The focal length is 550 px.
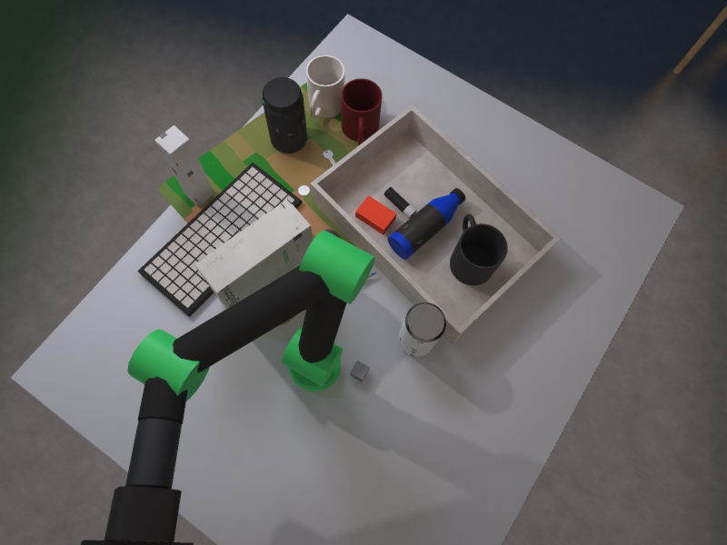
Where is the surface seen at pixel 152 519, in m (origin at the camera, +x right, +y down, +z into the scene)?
(-0.230, 0.269, 0.600)

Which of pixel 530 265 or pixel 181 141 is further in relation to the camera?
pixel 530 265

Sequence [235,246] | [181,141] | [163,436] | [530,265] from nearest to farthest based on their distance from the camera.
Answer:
1. [163,436]
2. [235,246]
3. [181,141]
4. [530,265]

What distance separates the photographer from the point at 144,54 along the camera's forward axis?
225.5 centimetres

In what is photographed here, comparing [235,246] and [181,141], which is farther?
[181,141]

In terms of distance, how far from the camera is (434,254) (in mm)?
1042

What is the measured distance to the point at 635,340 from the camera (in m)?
1.91

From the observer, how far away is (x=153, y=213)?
2.01 metres

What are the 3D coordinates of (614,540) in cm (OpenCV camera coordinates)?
(77.2, 82.5, 169.2)

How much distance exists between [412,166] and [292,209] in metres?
0.35

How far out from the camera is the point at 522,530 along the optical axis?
5.556 ft

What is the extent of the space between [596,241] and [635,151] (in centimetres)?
134.2

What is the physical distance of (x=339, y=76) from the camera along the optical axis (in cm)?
111.0

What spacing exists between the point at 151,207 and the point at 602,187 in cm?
155.5

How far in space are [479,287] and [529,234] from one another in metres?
0.14

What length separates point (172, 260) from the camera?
1004mm

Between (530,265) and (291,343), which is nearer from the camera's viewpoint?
(291,343)

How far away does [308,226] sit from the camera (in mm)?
837

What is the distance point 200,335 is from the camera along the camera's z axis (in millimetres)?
681

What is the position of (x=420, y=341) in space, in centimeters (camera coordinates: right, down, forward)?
(9.0, 11.0, 87.2)

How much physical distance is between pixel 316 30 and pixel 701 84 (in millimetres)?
1630

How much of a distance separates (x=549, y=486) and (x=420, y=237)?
1152mm

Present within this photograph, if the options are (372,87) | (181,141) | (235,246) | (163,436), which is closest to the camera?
(163,436)
